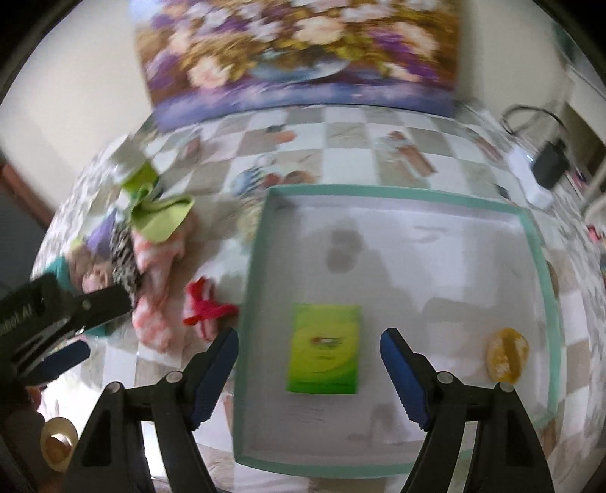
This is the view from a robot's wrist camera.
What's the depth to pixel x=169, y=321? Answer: About 19.5 centimeters.
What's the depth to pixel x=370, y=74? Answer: About 27.5 centimeters.
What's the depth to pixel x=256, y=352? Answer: About 17.5 centimeters.
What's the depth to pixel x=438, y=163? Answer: About 24.5 centimeters.
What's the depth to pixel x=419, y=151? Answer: About 25.5 centimeters.
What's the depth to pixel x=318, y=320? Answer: About 15.7 centimeters.
